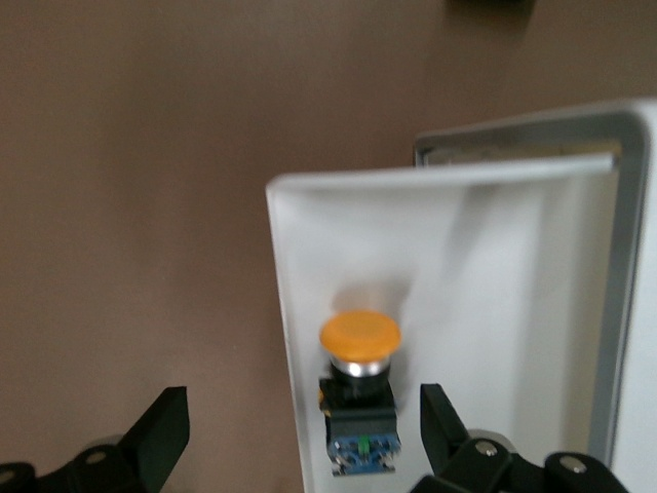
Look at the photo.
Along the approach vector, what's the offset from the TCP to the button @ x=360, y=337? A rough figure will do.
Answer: 21 mm
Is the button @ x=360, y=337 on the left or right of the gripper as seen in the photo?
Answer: right
